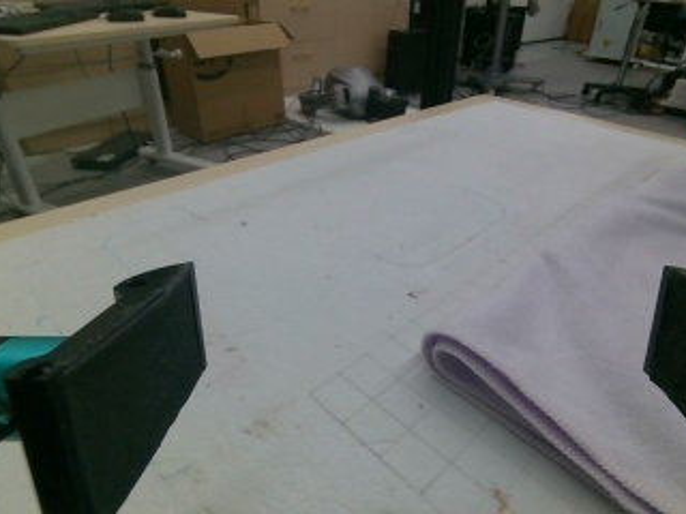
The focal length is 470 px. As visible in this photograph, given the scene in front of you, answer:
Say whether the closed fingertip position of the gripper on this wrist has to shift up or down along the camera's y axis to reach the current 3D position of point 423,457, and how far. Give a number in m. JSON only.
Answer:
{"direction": "down", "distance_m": 0.079}

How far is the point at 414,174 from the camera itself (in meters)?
0.463

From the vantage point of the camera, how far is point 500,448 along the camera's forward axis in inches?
7.90

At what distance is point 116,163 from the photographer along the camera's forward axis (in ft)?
6.830

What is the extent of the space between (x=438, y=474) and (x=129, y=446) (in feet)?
0.505

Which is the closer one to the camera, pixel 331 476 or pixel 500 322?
pixel 331 476

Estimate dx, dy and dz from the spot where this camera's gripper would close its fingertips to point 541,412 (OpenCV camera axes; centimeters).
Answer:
(6.9, 6.1, 8.6)

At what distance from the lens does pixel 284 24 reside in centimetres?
270.8

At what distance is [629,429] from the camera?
0.668ft

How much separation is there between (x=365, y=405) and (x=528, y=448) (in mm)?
76

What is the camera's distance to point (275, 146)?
91.30 inches

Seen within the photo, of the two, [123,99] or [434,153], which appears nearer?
[434,153]

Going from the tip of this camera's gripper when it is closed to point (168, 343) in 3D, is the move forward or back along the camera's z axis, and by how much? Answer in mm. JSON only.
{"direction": "back", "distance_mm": 30}

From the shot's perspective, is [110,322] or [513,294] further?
[513,294]

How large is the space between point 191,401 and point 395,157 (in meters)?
0.351

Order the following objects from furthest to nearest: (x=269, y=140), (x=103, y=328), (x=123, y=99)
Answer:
(x=269, y=140) > (x=123, y=99) > (x=103, y=328)

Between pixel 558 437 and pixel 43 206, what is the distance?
1.867m

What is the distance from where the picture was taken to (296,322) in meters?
0.275

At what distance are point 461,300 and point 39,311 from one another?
25.3 cm

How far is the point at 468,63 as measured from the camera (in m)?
3.740

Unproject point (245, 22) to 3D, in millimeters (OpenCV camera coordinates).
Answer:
(-477, -1160, 2329)

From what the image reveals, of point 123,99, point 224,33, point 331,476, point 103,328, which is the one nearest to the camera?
point 103,328

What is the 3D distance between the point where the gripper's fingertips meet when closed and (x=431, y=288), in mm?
193

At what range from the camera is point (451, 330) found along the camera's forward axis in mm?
222

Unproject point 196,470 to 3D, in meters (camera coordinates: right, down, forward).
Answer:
(-0.060, 0.088, 0.197)

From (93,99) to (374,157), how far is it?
1646 mm

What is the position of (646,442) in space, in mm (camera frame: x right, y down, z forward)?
(136, 83, 198)
